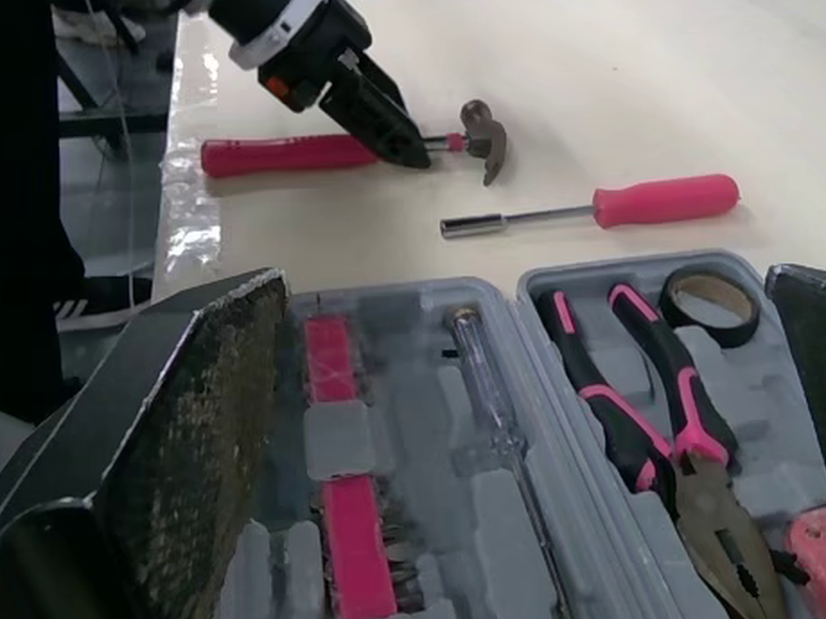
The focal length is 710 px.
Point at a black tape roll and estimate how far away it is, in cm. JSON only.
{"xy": [695, 284], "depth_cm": 32.1}
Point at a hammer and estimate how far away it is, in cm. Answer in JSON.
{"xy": [228, 158], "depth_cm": 39.4}
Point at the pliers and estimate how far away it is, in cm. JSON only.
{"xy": [683, 470], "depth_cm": 24.4}
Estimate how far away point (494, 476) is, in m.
0.238
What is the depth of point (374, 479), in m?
0.232
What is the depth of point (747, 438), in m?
0.261
